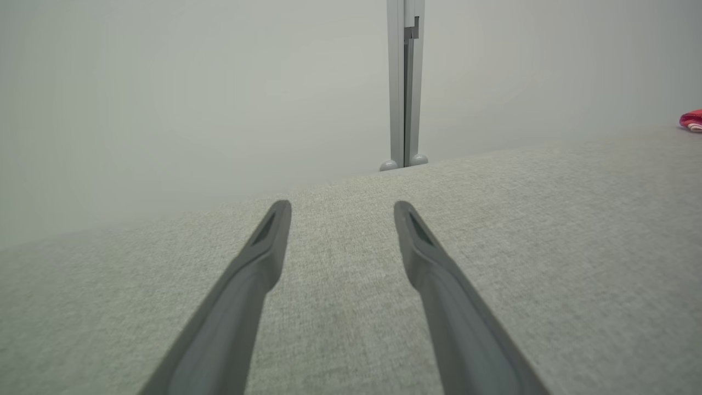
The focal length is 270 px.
what is distance of point (605,159) to the camera
Roughly 248 mm.

what is distance of point (442,264) to the camera
Roughly 73 mm.

what is distance of point (358,17) to the camera
Roughly 431 mm.

what is distance of point (593,193) to the camera
Roughly 200 mm.

what is distance of point (60,334) to the camera
Roughly 154 mm.

